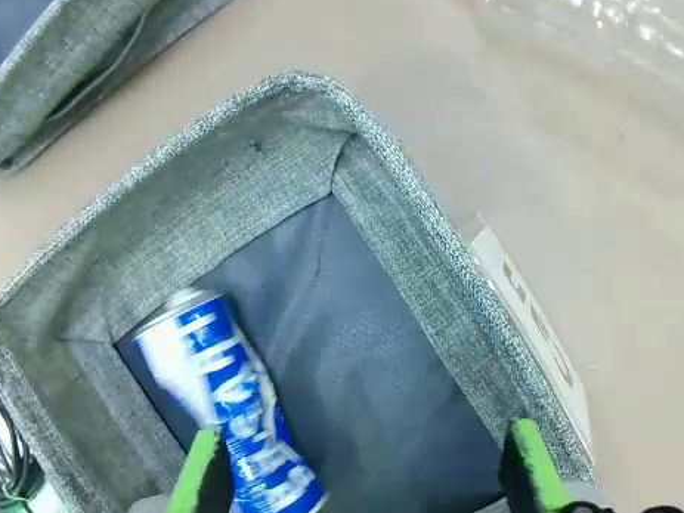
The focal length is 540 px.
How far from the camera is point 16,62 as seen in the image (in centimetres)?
21.3

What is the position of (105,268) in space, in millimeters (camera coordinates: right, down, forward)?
(-136, 6, 285)

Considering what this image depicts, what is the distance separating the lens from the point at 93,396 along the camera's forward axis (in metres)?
0.29

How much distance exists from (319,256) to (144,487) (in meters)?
0.17

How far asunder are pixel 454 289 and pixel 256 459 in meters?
0.13

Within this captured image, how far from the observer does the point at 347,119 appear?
0.761 feet

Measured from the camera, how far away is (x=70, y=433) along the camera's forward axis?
0.25 meters

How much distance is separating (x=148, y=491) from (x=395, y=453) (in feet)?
0.49

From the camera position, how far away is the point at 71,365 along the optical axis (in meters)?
0.29

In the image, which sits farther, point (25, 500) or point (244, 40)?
point (25, 500)

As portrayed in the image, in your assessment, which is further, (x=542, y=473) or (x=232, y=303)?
(x=232, y=303)

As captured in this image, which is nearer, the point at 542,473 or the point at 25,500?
the point at 542,473

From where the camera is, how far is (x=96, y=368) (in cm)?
29.4

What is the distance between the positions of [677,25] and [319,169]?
0.25 meters

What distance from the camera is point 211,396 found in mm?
253

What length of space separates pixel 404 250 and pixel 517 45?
0.14 metres

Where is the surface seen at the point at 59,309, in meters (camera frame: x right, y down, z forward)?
(-0.160, 0.028, 0.272)

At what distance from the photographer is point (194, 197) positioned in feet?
0.93

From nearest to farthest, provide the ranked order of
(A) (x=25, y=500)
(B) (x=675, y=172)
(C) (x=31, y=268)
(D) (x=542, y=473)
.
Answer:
(D) (x=542, y=473) < (C) (x=31, y=268) < (B) (x=675, y=172) < (A) (x=25, y=500)

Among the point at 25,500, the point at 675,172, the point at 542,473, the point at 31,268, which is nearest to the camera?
the point at 542,473

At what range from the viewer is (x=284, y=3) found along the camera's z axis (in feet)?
0.97

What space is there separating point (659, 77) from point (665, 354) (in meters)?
0.17

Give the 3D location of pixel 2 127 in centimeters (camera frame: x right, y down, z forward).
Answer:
(-18.7, -7.3, 24.6)
